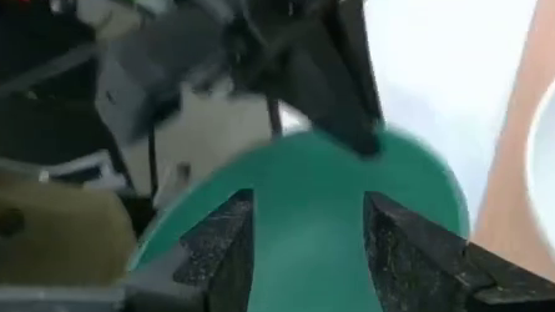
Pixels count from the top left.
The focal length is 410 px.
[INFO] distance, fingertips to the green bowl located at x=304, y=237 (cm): 13.0
